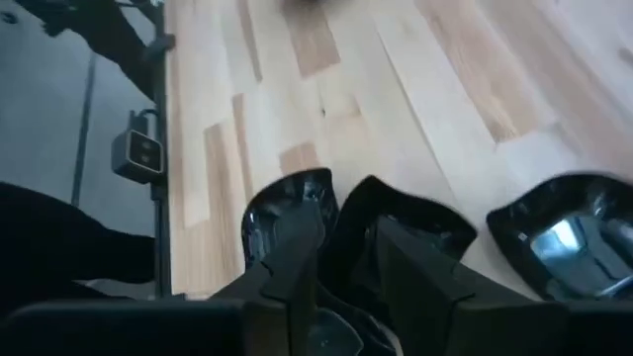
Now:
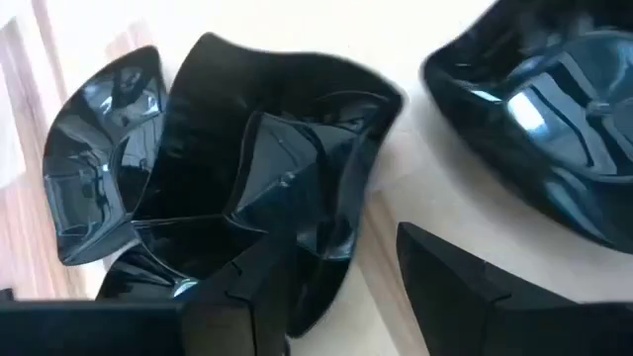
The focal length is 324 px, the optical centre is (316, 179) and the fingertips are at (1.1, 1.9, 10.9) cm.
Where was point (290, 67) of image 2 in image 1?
[416, 204]
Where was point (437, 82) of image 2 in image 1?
[495, 227]
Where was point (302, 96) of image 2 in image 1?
[421, 219]
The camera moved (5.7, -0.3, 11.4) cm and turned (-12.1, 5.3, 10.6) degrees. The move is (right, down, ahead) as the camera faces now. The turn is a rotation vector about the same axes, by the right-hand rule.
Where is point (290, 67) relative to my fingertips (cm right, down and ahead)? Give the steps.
Match in image 1: (416, 204)
Lens distortion: small
With the camera's turn undone = (416, 204) rotated by (12.1, -5.3, -10.6) degrees = (382, 120)
Shift in x = 382 - 290 = 92 px
Pixels from centre = 382 - 316 = 66 px
Depth = (focal length * move right - pixels from centre * move ahead) / shift = (324 * 5.7 - 66 * 11.4) / 92 = (1846.8 - 752.4) / 92 = 1094.4 / 92 = 11.9 cm
Right of the camera = (x - centre x) * depth / focal length = (290 - 316) * 11.9 / 324 = -1.0 cm
Down from the camera = (y - centre y) * depth / focal length = (67 - 179) * 11.9 / 324 = -4.1 cm
From the fingertips = (right, down, depth) - fingertips = (-1.0, -4.1, 11.9) - (1.1, 1.9, 10.9) = (-2.1, -6.0, 1.0) cm
Would the fingertips close on that exact spot? no
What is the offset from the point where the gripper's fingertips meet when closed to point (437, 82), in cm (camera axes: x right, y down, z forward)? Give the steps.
Match in image 1: (495, 227)
Lens distortion: small
With the camera's turn undone = (495, 227) rotated by (12.1, -5.3, -10.6) degrees = (457, 128)
Shift in y = 128 - 82 = 46 px
Pixels from centre = 128 - 179 = -51 px
Depth = (focal length * move down - pixels from centre * move ahead) / shift = (324 * (-0.3) - (-51) * 11.4) / 46 = (-97.2 - (-581.4)) / 46 = 484.2 / 46 = 10.5 cm
Right of the camera = (x - centre x) * depth / focal length = (437 - 316) * 10.5 / 324 = 3.9 cm
Down from the camera = (y - centre y) * depth / focal length = (82 - 179) * 10.5 / 324 = -3.1 cm
From the fingertips = (right, down, depth) - fingertips = (3.9, -3.1, 10.5) - (1.1, 1.9, 10.9) = (2.8, -5.0, -0.4) cm
Would the fingertips close on that exact spot? no
